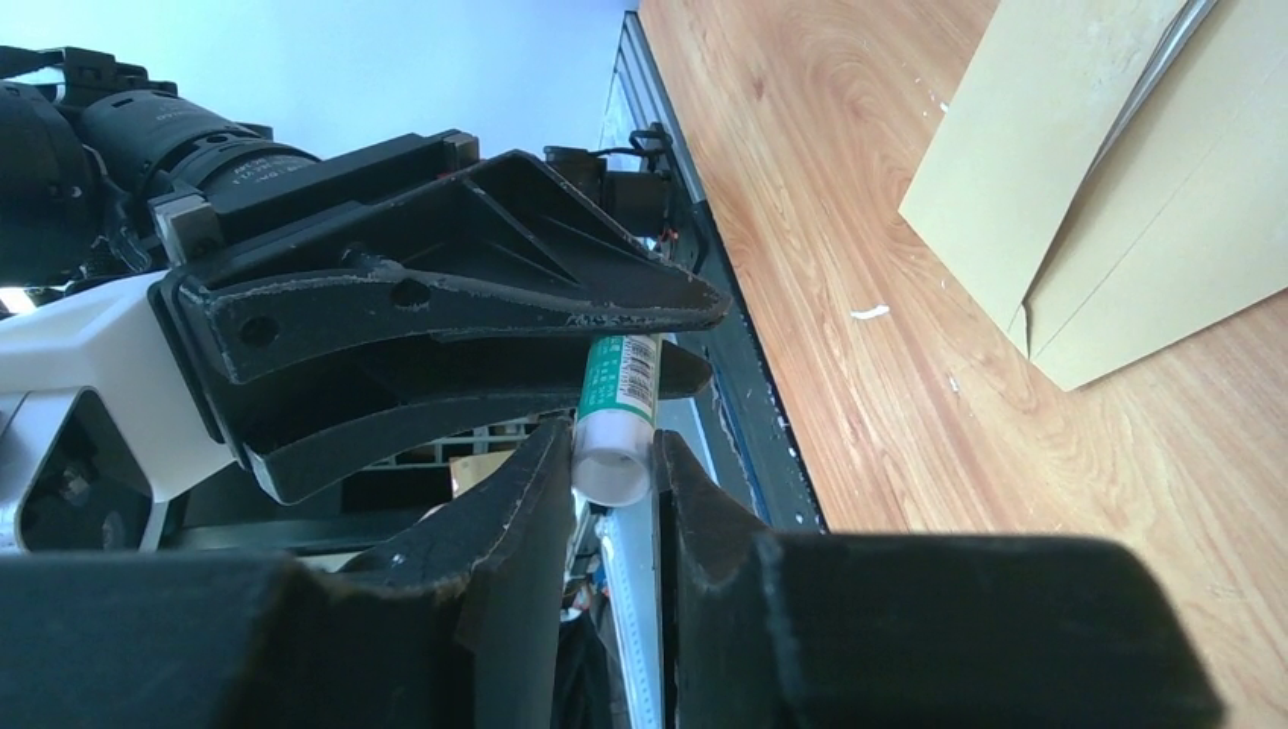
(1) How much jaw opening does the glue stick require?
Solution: 17 mm
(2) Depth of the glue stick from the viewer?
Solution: 151 mm
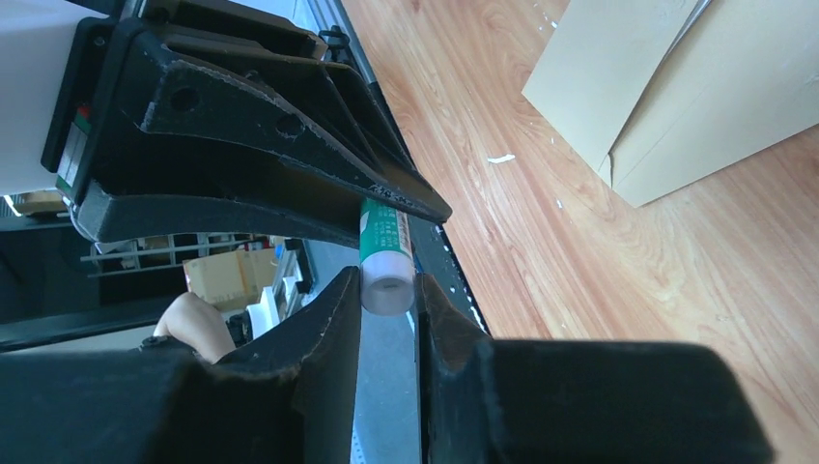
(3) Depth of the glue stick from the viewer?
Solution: 136 mm
